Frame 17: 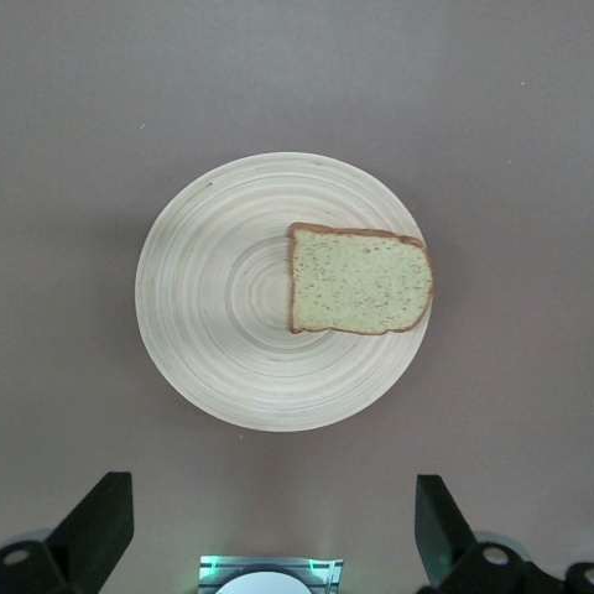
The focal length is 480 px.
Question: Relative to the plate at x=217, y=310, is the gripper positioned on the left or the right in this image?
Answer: right

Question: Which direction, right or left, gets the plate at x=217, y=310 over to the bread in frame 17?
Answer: right

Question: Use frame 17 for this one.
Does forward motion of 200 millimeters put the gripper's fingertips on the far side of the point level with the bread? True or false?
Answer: false

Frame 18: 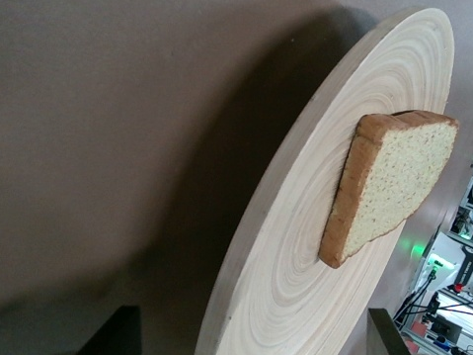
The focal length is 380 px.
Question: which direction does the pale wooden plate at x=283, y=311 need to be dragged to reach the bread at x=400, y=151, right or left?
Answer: right

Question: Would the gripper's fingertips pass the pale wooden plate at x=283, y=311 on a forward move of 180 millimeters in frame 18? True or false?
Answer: true

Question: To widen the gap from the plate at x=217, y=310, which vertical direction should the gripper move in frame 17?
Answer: down

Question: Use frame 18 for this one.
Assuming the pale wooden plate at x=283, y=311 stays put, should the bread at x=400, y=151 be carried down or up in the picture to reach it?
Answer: down

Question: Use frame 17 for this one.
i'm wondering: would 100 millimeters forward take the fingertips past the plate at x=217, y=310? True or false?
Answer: false

